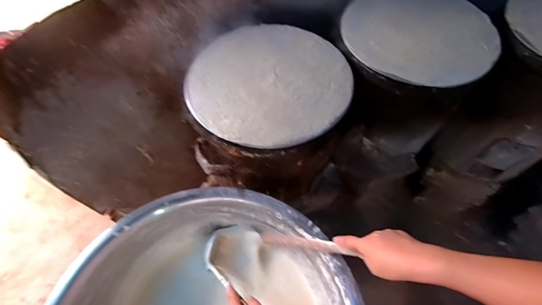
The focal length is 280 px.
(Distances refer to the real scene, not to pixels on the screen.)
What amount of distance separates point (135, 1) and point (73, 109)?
30.7 centimetres

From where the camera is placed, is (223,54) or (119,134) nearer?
(223,54)

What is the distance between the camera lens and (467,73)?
2.029 feet

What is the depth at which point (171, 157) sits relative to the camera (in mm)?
1118

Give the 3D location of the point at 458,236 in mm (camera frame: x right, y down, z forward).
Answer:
(860, 383, 1283)

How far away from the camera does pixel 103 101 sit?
77.4 centimetres

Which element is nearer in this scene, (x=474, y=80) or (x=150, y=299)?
(x=474, y=80)

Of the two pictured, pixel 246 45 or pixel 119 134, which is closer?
pixel 246 45

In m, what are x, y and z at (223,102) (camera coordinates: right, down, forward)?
(-0.103, -0.108, 0.602)

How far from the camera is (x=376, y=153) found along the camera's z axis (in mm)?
897

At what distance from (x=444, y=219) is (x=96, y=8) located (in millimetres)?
1516

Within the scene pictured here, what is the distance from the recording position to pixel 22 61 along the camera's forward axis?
1.848 ft

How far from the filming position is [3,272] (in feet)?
4.147

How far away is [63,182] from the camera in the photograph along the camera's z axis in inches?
27.47

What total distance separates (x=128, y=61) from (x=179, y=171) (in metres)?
0.568

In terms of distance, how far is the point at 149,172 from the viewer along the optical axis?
103.9 centimetres

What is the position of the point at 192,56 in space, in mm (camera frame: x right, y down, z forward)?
(-186, -228, 663)

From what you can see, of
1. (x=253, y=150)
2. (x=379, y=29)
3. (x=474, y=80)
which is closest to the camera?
(x=253, y=150)

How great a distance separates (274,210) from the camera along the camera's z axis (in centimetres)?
59.9

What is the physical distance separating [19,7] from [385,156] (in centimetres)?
251.5

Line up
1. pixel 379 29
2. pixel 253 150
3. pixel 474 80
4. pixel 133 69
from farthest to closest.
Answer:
pixel 133 69 → pixel 379 29 → pixel 474 80 → pixel 253 150

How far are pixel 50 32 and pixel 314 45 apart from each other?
583mm

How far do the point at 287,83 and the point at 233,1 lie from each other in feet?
1.215
